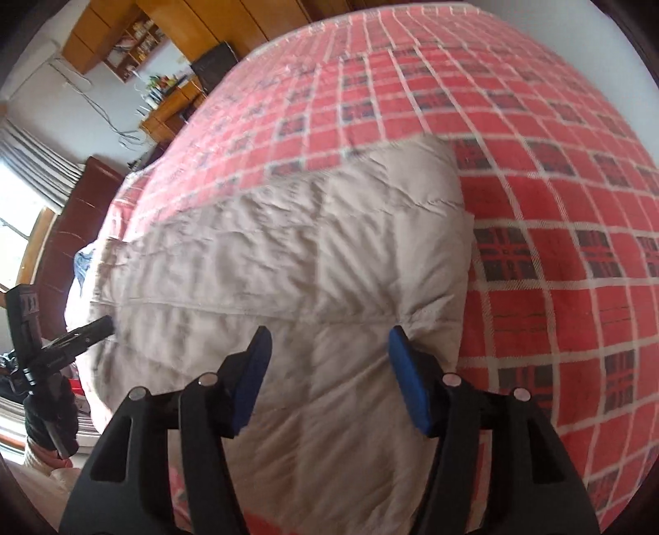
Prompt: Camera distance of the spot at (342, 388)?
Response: It's about 11.9 centimeters away.

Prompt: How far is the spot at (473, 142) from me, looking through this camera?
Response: 19.3 centimeters from the camera.

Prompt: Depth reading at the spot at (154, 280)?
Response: 22.3 centimeters or so.

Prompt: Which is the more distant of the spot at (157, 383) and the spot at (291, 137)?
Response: Farther: the spot at (291, 137)

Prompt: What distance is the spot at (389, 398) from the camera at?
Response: I'd estimate 10.9 centimeters.

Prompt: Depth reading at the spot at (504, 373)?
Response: That's 12.3 centimeters.

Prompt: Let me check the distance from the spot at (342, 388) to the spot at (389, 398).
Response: Roughly 2.4 centimeters.

